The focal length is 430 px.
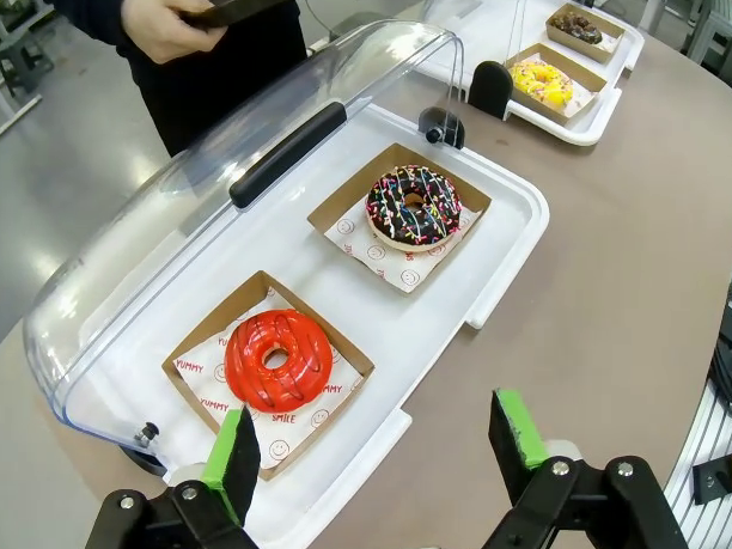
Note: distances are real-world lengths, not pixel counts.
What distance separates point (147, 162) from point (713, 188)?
206.8 cm

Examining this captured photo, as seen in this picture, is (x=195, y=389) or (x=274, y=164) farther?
(x=195, y=389)

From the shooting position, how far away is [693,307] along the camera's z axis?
39.9 cm

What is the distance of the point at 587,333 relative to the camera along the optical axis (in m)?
0.39

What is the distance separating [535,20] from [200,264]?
71.4 centimetres

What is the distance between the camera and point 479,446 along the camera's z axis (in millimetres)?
347

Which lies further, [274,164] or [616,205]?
[616,205]

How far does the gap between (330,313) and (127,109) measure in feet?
7.45

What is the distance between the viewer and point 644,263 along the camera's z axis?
0.43 metres

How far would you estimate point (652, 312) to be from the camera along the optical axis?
399 millimetres

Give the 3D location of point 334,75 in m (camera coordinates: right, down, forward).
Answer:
(-0.024, -0.149, 0.301)

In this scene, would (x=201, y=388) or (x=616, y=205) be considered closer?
(x=201, y=388)

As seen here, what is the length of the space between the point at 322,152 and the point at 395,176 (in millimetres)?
117

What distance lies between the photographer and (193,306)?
1.345 feet

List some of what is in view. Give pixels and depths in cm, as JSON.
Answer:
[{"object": "chocolate sprinkled donut", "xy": [414, 206], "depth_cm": 42.0}, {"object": "red donut", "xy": [279, 361], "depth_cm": 36.9}]

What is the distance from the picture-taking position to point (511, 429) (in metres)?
0.11

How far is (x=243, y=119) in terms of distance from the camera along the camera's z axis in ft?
0.96

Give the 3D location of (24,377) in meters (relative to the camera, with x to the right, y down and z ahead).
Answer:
(-0.390, 0.118, 0.375)
